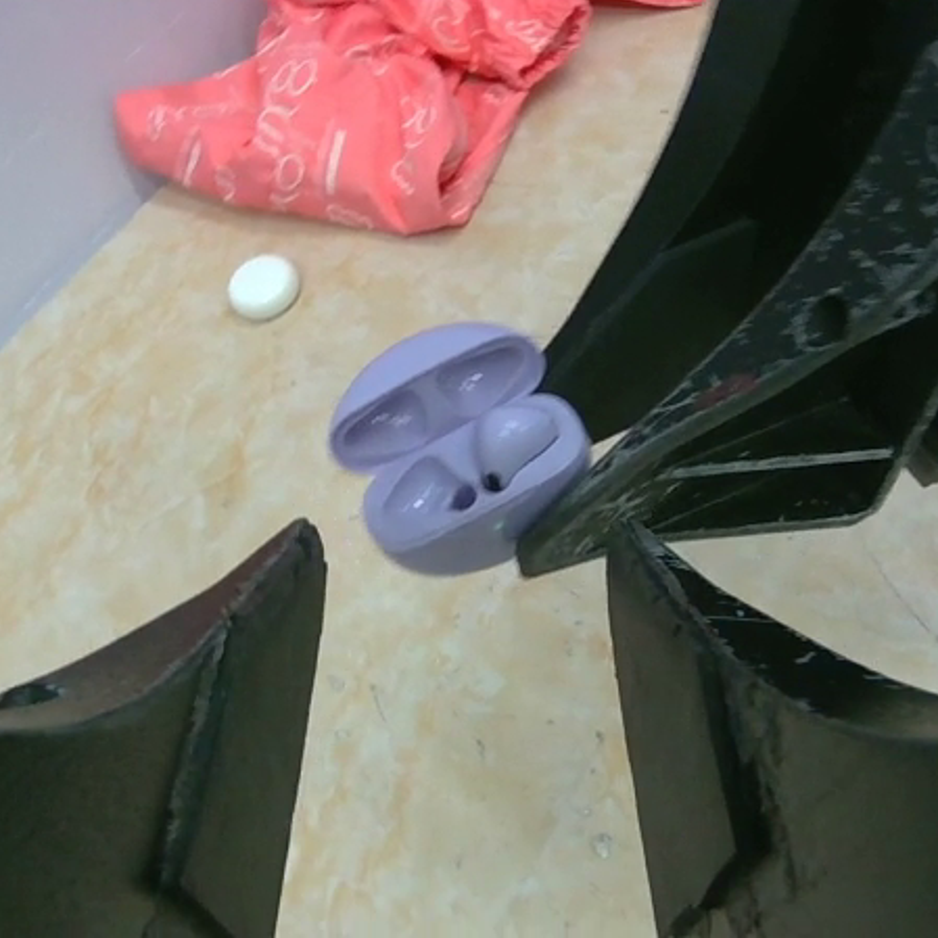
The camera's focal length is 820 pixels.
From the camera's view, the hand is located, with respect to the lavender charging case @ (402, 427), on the right.
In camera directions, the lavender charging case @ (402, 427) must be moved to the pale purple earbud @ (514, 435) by 2 cm right, 0 cm down and 1 cm back.
